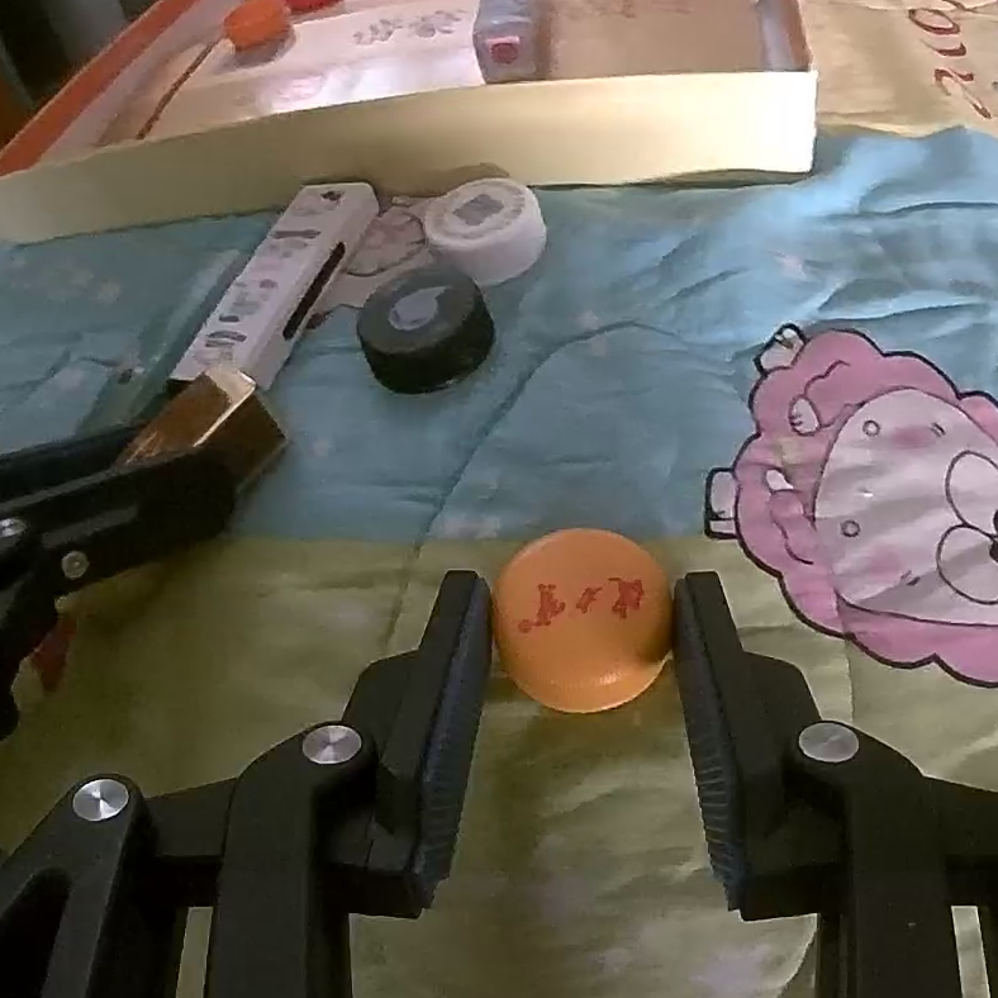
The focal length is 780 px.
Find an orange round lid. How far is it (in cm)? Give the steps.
Position in the image: (584, 608)
Endpoints: (581, 528), (581, 712)
Span in the image = 712 - 528 = 184 px
Physical span: about 3.0 cm
Depth = focal length * physical span / span in the image = 780 * 3.0 / 184 = 12.7 cm
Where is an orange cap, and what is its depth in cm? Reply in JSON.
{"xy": [260, 19], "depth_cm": 30.2}
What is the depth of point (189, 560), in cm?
14.8
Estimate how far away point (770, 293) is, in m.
0.173
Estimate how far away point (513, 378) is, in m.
0.167
